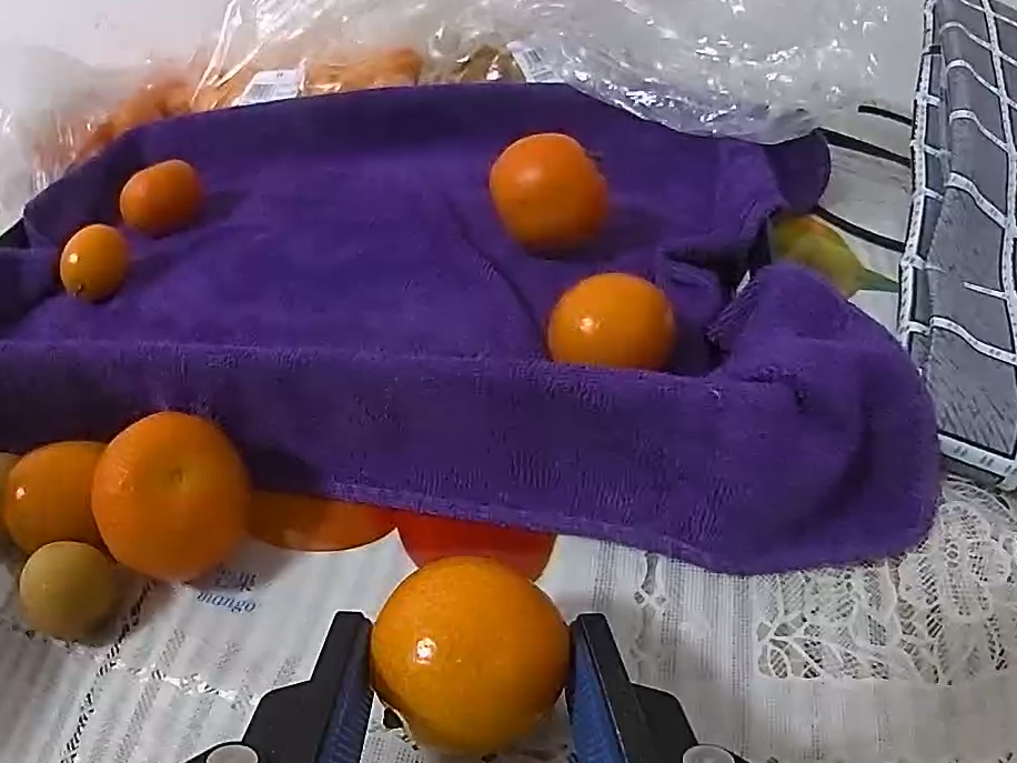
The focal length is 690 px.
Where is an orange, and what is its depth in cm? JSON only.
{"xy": [465, 642], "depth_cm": 10.3}
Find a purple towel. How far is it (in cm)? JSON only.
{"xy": [348, 305], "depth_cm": 22.4}
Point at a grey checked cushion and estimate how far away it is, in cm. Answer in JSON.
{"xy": [1008, 106], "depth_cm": 20.1}
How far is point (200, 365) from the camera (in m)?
0.160
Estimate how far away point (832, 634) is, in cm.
12.9
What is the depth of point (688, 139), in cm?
23.7
